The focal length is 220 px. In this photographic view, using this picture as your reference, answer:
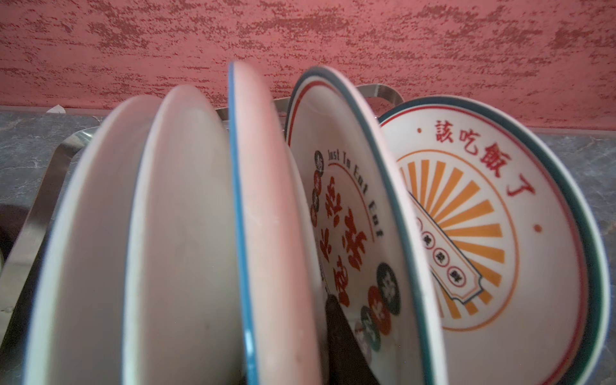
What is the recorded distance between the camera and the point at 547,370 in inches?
3.46

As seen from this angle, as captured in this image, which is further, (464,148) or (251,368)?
(464,148)

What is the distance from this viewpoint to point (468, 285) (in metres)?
0.125

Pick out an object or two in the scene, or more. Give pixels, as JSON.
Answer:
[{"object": "blue-rimmed plate", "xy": [263, 200]}]

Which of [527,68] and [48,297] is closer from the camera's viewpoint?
[48,297]

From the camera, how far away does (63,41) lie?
0.928 ft

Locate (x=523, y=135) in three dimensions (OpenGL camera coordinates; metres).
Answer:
(0.094, 0.020, -0.092)

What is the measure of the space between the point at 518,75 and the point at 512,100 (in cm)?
4.3

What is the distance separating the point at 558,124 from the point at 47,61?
769 millimetres

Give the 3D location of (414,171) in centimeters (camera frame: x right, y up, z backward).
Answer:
(8.2, 1.1, -16.0)

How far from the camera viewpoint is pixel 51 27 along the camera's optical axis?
269mm

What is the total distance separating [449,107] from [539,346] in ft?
0.365

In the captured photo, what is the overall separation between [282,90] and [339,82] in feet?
0.888

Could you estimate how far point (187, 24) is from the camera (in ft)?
0.828

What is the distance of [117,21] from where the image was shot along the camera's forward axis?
0.256 metres

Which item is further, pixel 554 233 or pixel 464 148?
pixel 464 148

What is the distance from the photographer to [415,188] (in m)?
0.160

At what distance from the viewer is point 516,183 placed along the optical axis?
101 millimetres
